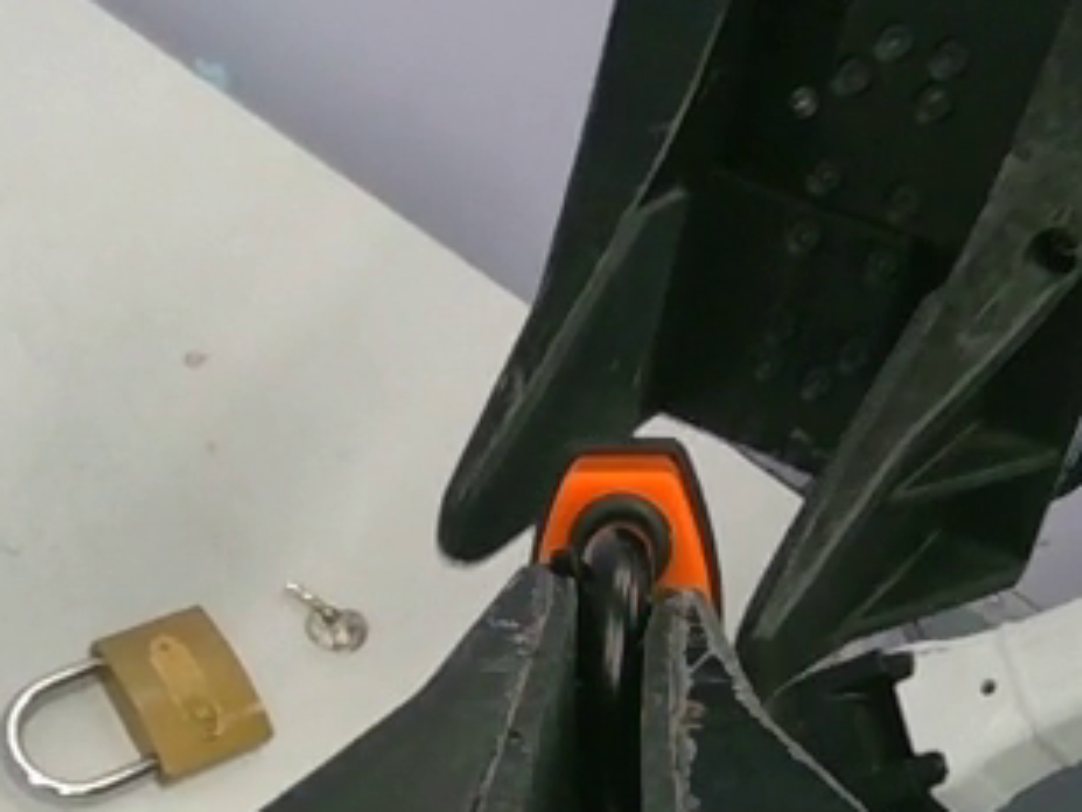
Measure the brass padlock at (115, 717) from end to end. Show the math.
True size ≈ 9.6 cm
Endpoints: (8, 759), (243, 668)
Size in the image = √((243 - 8)² + (759 - 668)²) = 252 px
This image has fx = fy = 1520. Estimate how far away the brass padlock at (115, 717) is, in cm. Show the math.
Depth = focal length · true size / size in the image = 1520 · 9.6 / 252 = 57.9 cm
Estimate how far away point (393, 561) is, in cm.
73.4
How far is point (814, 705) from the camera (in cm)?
63.0
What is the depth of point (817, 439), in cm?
28.0
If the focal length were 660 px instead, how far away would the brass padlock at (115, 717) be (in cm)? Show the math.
Depth = focal length · true size / size in the image = 660 · 9.6 / 252 = 25.1 cm
